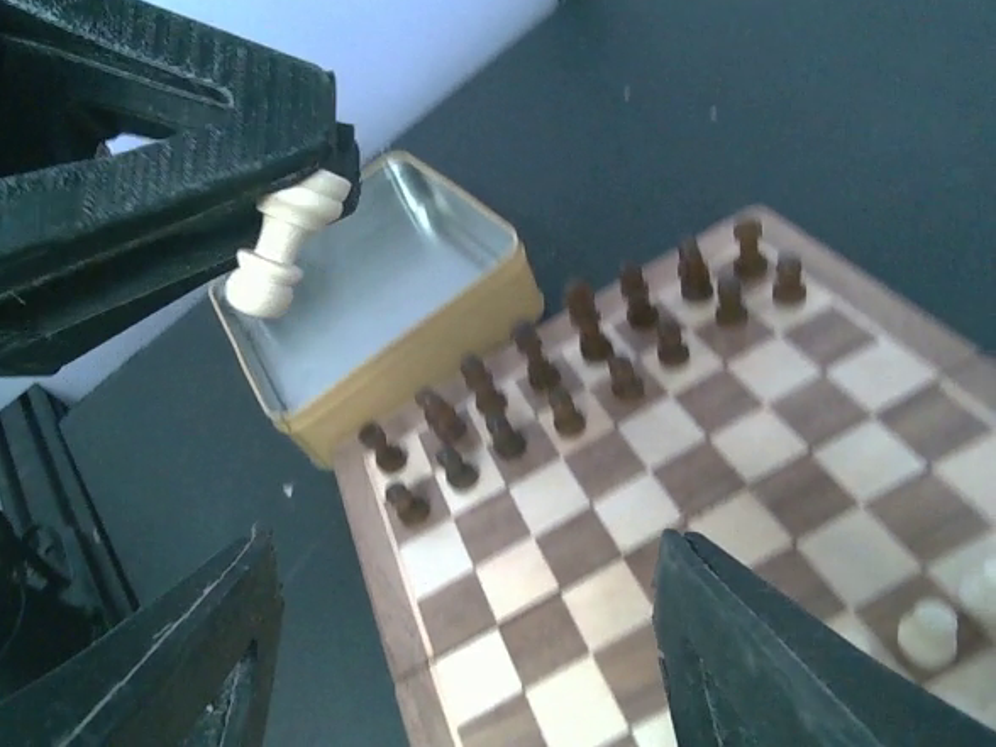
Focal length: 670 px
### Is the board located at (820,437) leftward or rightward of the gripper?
right

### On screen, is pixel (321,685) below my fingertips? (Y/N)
Y.

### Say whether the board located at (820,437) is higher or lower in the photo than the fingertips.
Higher.

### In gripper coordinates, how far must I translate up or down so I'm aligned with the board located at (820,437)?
8.8 centimetres down.

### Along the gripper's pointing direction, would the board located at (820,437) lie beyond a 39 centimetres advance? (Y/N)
N.

